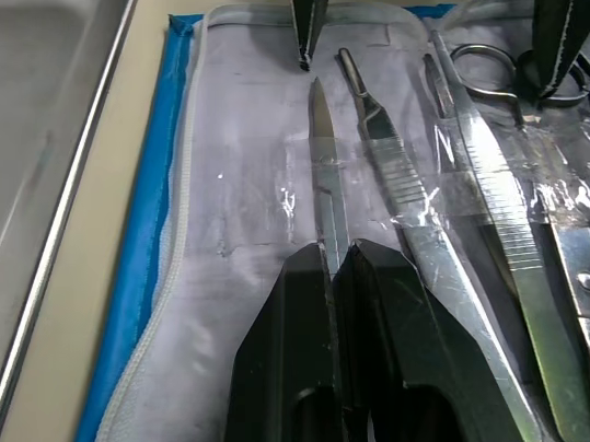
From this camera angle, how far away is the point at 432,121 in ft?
0.420

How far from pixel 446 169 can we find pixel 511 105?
0.121ft

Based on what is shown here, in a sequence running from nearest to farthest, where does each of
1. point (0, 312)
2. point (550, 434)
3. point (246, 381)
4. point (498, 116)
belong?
point (246, 381) < point (550, 434) < point (0, 312) < point (498, 116)

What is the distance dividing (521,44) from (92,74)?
152mm

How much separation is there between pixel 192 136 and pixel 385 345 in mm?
93

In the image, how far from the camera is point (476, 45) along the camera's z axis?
0.480 ft

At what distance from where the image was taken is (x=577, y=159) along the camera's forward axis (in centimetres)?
11.8

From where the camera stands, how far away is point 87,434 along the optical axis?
0.090m

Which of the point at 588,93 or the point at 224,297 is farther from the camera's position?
the point at 588,93

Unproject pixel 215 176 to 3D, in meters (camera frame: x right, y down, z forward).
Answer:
(-0.023, -0.013, 0.123)

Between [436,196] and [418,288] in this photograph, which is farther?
[436,196]

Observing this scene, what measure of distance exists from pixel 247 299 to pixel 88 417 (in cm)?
4.2

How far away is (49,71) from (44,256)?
82 millimetres

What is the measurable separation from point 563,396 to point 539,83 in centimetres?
9.4

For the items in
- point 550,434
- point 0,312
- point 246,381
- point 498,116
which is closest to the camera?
point 246,381

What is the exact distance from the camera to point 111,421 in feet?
0.295

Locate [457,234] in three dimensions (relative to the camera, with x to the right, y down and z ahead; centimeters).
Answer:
(4.1, 0.3, 10.7)

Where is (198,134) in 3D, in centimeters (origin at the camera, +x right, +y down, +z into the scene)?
(-3.0, -2.7, 13.2)

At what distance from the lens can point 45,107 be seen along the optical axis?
0.478ft

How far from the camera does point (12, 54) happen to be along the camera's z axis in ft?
0.533

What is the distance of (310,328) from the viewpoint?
0.212 ft

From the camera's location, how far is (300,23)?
136 mm

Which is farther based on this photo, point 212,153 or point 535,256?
point 212,153
